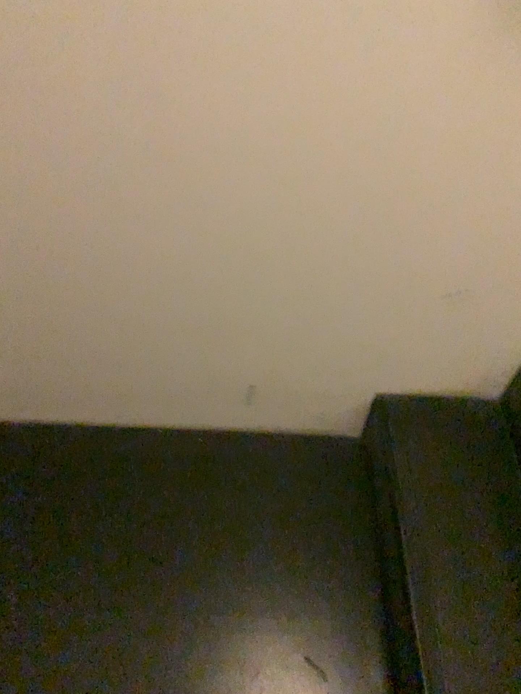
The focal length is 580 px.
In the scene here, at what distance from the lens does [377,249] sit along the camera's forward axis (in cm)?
95

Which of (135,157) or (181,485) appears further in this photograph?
(181,485)

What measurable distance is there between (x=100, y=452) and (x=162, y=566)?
301mm

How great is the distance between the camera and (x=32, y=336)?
3.71ft

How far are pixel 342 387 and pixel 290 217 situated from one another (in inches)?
18.7

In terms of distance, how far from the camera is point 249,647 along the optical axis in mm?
1074

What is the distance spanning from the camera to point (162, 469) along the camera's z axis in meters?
1.30

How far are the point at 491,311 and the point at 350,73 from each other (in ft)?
1.76

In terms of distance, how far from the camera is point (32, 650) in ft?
3.45

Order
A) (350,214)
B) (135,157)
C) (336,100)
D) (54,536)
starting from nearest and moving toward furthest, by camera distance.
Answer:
(336,100)
(135,157)
(350,214)
(54,536)

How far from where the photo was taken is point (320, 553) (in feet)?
3.92

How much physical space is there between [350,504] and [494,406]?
376mm

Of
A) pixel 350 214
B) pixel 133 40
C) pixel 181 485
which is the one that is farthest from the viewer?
pixel 181 485

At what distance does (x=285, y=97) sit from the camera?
756 mm

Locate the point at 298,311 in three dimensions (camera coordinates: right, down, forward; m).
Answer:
(0.07, -0.05, 1.07)

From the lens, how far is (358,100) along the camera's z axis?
76 cm

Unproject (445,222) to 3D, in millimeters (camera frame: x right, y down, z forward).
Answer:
(293, -186, 910)

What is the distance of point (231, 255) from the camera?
970 millimetres

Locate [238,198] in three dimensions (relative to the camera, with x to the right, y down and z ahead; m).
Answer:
(-0.03, -0.22, 0.88)

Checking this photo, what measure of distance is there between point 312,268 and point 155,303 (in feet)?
0.97

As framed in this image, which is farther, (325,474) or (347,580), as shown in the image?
(325,474)

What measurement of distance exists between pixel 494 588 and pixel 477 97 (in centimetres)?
80

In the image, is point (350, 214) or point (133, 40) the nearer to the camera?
point (133, 40)
